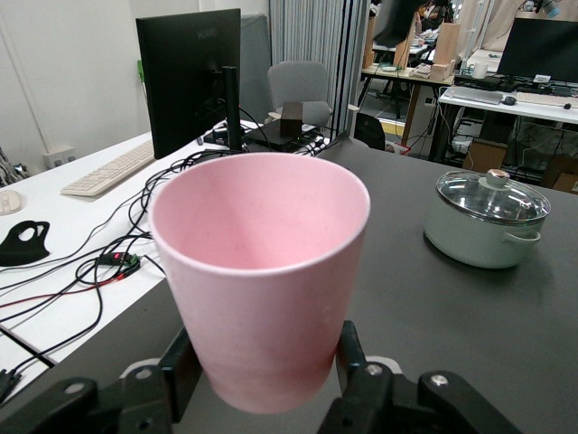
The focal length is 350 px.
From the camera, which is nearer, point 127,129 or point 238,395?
point 238,395

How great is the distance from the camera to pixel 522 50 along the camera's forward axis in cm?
213.9

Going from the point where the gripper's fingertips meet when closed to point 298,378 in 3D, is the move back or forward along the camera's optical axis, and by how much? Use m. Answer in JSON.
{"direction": "back", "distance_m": 0.048}

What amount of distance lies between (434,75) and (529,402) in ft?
7.712

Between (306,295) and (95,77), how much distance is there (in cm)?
262.1

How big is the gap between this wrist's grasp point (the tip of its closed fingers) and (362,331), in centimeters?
51.1

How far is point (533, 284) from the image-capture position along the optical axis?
756mm

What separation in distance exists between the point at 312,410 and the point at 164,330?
29.2 cm

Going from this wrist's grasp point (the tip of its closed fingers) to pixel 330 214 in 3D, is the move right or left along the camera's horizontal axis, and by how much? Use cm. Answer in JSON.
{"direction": "right", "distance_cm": 2.5}

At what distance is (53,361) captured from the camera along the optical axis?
1.874ft

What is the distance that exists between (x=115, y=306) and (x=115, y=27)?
2228mm

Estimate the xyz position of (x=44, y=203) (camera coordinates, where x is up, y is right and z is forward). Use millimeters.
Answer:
(47, -686, 963)

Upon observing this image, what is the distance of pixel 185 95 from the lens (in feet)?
2.984

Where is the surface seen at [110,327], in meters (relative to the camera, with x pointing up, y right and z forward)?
(-0.192, -0.326, 0.625)

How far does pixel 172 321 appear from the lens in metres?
0.639

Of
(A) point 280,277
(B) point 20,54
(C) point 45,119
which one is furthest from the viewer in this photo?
(C) point 45,119

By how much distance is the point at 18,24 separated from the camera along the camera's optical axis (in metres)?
1.780

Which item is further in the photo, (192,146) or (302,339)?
(192,146)

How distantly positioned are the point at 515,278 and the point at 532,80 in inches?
78.64

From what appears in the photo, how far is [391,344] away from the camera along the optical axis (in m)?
0.615

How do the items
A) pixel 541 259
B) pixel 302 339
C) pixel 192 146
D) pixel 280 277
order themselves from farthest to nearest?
pixel 192 146 → pixel 541 259 → pixel 302 339 → pixel 280 277

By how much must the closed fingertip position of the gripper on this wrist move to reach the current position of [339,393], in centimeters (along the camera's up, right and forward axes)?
(-20.4, 8.3, 37.3)

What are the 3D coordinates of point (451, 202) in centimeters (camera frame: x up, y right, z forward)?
(4.1, 34.6, 75.8)

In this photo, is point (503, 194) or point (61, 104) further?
point (61, 104)

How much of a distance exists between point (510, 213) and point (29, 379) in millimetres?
922

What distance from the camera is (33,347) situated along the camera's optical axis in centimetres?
59.2

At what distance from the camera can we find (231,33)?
105.2 cm
